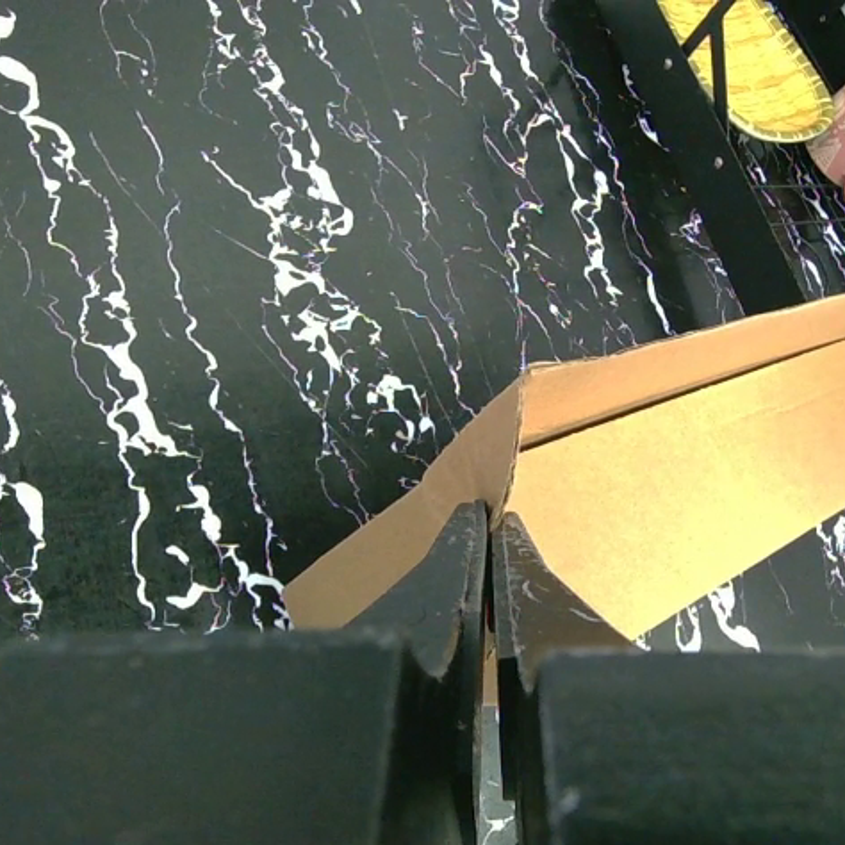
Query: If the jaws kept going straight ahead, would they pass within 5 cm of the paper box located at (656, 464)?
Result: No.
